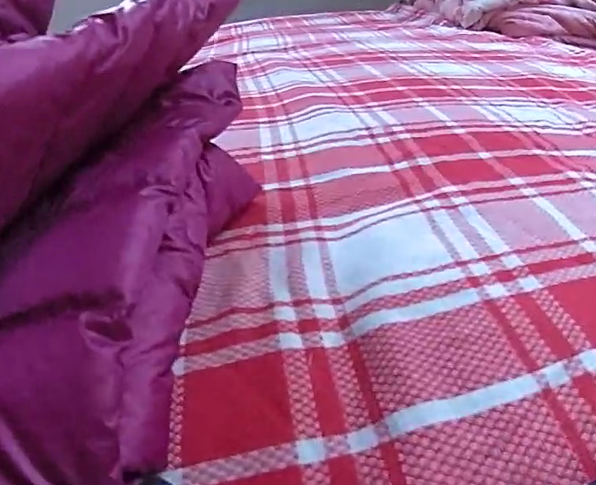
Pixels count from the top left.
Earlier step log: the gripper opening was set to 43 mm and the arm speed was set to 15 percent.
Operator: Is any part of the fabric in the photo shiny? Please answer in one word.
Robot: Yes
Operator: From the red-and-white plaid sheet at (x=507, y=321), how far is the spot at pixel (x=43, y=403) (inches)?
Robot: 5.5
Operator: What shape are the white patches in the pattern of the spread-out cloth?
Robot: The white patches are roughly rectangular.
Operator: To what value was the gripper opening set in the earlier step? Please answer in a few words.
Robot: It was 43 mm.
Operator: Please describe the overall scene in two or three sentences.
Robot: A red, pink and white plaid cloth is spread over a broad, bed-like surface. A glossy purple padded item, resembling a jacket or quilt, lies along the left side. Some bunched, light pinkish fabric is visible at the far right.
